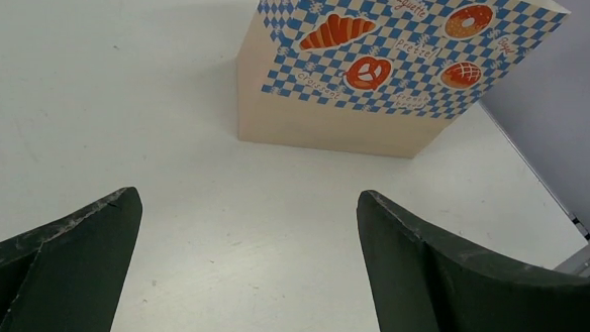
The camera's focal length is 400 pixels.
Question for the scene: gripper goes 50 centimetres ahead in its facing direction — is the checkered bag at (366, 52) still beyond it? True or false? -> false
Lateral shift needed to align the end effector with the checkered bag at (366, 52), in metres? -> right 0.113 metres
